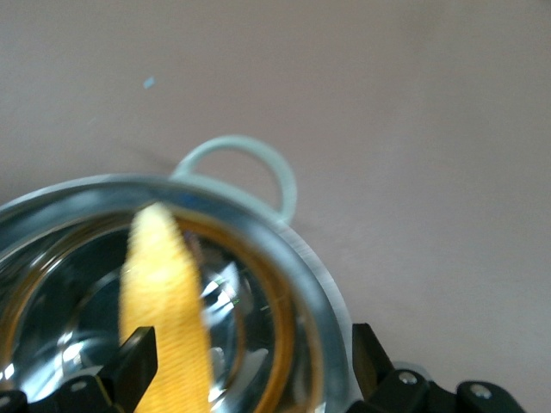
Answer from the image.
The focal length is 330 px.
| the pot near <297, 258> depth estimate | 0.190 m |
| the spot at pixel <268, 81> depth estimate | 0.326 m |
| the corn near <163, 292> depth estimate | 0.181 m |
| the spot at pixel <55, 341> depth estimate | 0.237 m |
